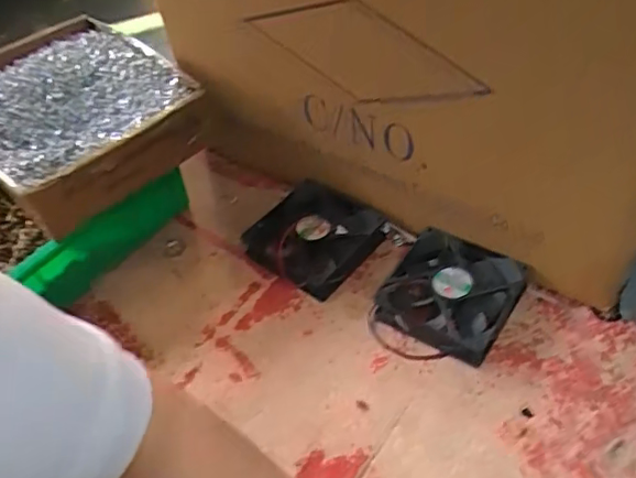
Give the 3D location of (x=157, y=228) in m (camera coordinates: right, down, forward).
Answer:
(-0.148, -0.010, 0.585)

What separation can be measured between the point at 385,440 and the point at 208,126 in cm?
28.7

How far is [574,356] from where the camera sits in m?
0.469

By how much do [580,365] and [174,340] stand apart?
311 mm

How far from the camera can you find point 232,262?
563 millimetres

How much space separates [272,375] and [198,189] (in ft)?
0.728

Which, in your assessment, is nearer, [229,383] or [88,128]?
[229,383]

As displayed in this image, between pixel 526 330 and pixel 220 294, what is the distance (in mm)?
248

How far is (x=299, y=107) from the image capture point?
523mm

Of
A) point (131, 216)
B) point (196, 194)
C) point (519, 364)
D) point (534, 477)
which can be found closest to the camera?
point (534, 477)

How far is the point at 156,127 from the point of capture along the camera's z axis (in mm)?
508

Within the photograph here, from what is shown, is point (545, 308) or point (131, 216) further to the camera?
point (131, 216)

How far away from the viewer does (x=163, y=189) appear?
557 mm

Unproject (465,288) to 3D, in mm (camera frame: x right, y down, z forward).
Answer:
(115, 38, 492)

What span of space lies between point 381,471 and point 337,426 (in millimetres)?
44

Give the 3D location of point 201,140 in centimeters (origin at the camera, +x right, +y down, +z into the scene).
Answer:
(-10.0, -8.5, 54.7)

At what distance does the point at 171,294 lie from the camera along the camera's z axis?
0.541m

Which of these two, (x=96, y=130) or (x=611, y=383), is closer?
(x=611, y=383)

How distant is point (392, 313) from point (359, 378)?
0.193 feet

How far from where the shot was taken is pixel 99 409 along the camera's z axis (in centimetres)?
22.5

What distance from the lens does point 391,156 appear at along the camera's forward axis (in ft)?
1.664

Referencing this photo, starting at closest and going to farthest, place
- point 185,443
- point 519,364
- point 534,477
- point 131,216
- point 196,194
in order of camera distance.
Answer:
1. point 185,443
2. point 534,477
3. point 519,364
4. point 131,216
5. point 196,194

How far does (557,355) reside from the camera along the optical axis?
1.544 feet
